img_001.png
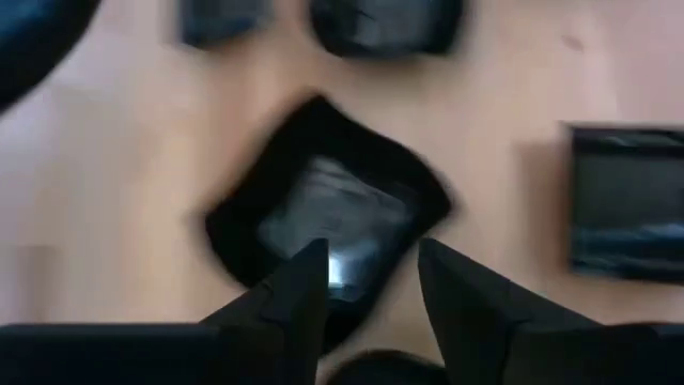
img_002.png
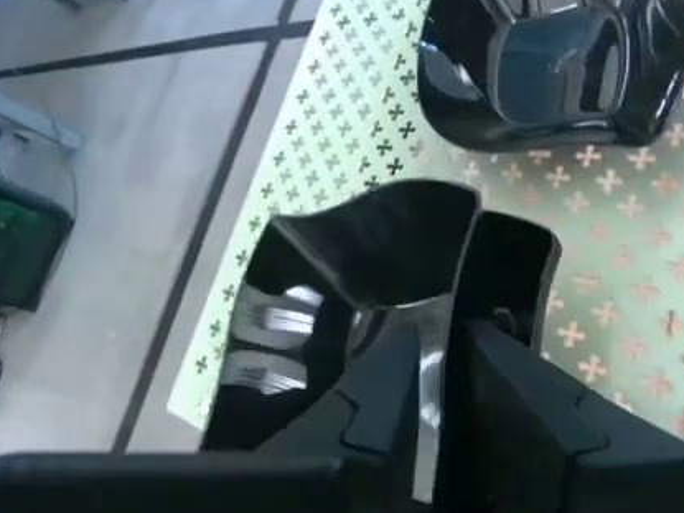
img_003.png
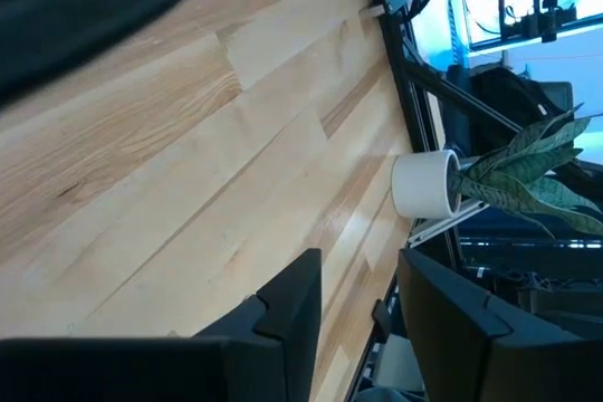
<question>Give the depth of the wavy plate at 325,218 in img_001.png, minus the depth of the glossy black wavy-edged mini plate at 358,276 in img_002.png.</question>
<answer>22 mm.</answer>
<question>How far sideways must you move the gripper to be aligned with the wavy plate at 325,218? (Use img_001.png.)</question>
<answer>Left: 19 mm.</answer>
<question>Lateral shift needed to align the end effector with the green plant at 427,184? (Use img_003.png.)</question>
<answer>Right: 118 mm.</answer>
